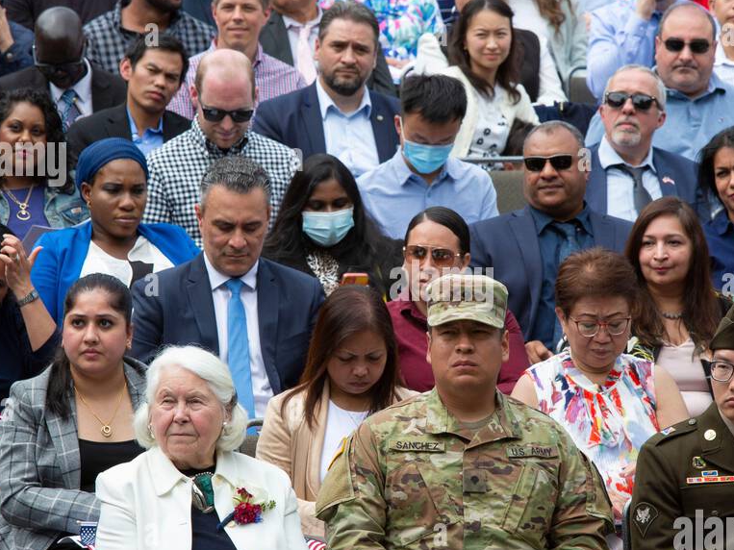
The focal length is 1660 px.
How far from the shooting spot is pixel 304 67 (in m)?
10.7

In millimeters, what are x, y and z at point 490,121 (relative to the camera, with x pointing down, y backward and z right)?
(-914, -9920, 734)

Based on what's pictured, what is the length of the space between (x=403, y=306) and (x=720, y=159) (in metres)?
1.92

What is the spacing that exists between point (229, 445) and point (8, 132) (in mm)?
3295

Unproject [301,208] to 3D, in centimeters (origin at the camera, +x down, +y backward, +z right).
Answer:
(-33, -822, -32)

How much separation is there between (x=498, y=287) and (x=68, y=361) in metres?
1.74

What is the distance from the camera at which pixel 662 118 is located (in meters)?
8.92

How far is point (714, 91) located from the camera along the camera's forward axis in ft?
31.8

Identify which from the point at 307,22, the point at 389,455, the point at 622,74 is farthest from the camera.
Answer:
the point at 307,22

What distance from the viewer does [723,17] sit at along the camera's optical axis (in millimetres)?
10579

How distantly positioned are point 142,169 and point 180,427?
99.3 inches

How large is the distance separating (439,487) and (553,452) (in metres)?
0.43

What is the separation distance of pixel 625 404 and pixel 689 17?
368cm

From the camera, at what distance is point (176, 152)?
8.96 meters

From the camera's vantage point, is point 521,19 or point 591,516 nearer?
point 591,516

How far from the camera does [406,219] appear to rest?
29.0 ft

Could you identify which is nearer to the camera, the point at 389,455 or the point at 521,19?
the point at 389,455

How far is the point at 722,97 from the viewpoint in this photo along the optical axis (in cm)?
968

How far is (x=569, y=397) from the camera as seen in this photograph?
21.3ft

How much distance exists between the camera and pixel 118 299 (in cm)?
653

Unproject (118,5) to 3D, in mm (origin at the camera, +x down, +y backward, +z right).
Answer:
(-1716, -10739, -1577)

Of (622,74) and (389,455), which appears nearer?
(389,455)

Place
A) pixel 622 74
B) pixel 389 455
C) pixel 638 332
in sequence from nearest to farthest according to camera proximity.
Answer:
pixel 389 455, pixel 638 332, pixel 622 74
